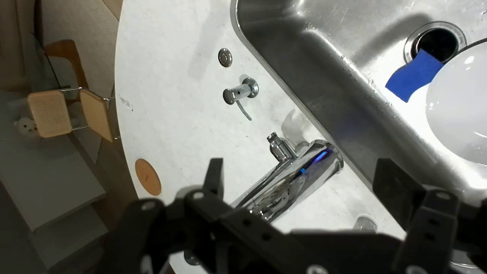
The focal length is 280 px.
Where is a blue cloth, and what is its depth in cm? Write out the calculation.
Position in the image: (415, 75)
Edge pixels: (405, 65), (423, 85)
Size in the image = sqrt((423 - 405)^2 + (85 - 65)^2) = 27 px
Actual size: about 6.2 cm
Depth = focal length * actual size / size in the image = 280 * 6.2 / 27 = 64.3 cm
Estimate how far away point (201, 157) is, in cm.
95.2
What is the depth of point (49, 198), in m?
4.965
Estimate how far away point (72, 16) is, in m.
3.205
